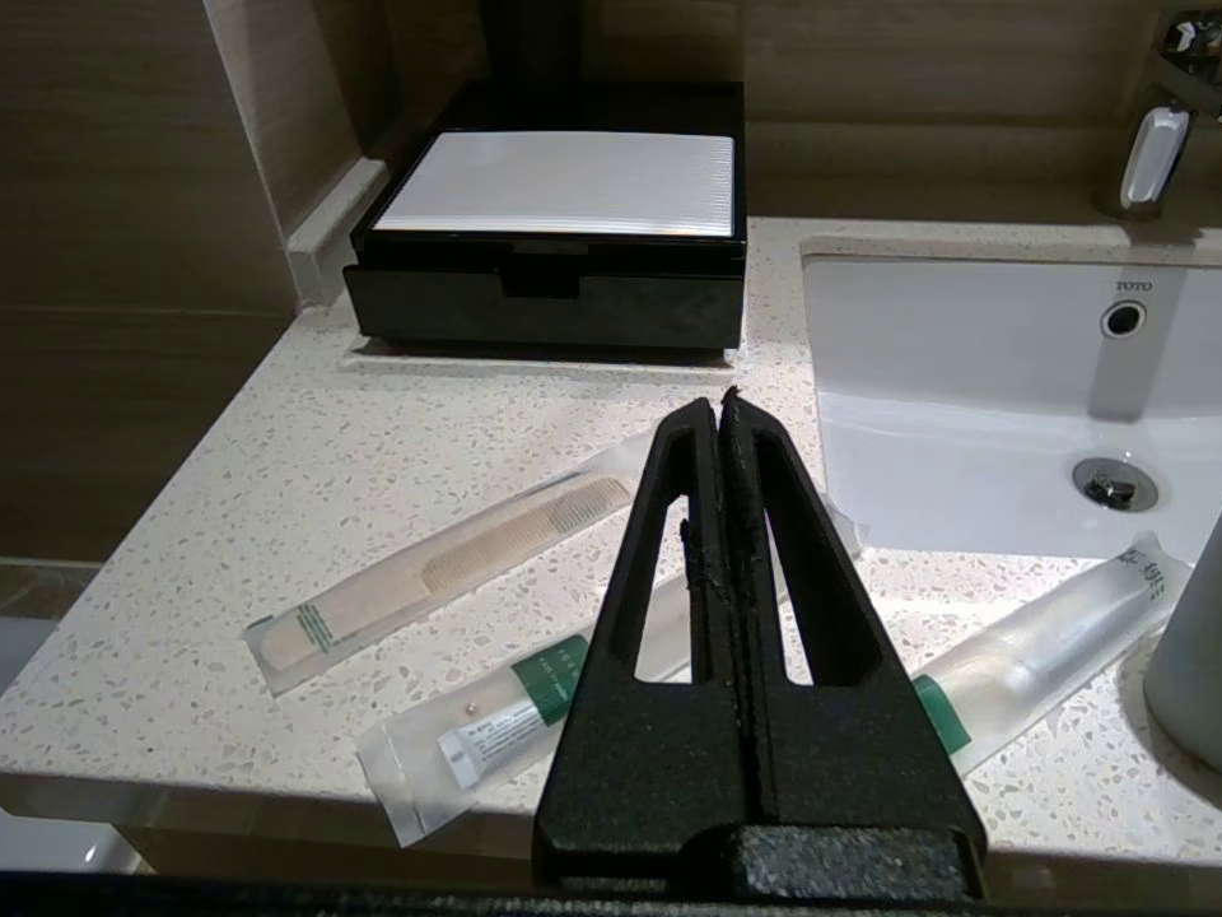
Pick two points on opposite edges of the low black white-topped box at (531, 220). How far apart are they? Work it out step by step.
Real size ≈ 20.9 cm
Opposite edges: (362, 220), (744, 220)
Size in pixels = 744 − 362 = 382 px
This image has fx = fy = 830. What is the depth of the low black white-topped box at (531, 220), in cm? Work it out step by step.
Distance = focal length × real size ÷ size in pixels = 830 × 20.9 ÷ 382 = 45.4 cm
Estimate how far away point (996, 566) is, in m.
0.35
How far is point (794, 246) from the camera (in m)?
0.58
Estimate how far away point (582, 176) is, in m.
0.50
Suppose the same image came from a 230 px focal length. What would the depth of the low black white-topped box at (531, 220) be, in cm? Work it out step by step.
Distance = focal length × real size ÷ size in pixels = 230 × 20.9 ÷ 382 = 12.6 cm
